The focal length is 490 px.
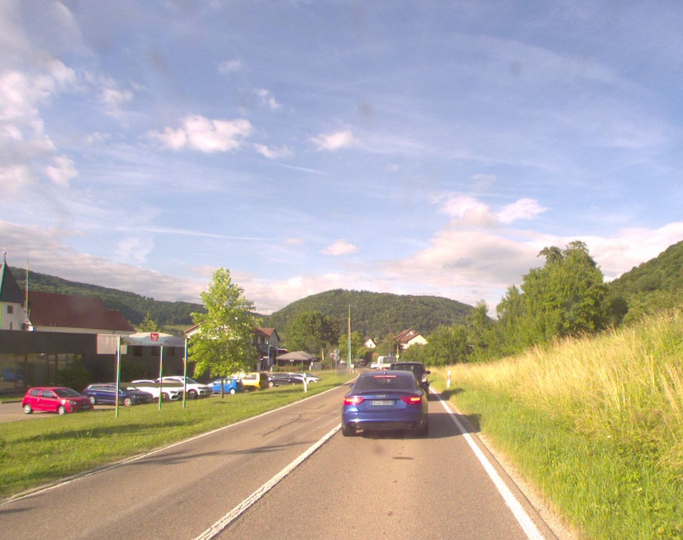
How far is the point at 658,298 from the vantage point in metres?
60.1

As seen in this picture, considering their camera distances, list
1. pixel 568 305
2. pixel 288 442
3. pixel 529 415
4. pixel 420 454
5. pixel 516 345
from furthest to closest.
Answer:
pixel 568 305, pixel 516 345, pixel 529 415, pixel 288 442, pixel 420 454

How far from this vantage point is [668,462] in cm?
487

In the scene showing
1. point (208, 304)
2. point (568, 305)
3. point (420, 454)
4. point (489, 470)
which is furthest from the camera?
point (568, 305)

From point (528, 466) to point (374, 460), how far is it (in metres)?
2.45

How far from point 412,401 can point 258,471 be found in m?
3.48

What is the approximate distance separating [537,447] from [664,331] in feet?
26.9

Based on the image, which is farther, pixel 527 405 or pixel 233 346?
pixel 233 346

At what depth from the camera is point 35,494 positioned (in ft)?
20.3

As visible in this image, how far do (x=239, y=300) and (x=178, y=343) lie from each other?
8313 millimetres

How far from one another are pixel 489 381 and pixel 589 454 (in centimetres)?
1513

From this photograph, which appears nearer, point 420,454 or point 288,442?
point 420,454

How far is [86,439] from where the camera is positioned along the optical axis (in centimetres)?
1291

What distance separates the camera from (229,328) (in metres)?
30.6

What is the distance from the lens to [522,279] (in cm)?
3943

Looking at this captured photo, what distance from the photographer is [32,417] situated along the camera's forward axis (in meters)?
28.4

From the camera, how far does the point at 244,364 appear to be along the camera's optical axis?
31.4 metres

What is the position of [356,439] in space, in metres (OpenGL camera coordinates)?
(0.32, -3.35, -9.43)

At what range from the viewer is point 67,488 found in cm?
641

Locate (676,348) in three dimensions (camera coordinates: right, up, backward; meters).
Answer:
(8.52, -1.87, -11.05)

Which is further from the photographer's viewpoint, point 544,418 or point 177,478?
point 544,418

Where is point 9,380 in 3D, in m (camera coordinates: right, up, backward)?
(-24.73, -8.70, -40.66)

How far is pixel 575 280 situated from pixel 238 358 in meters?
24.0
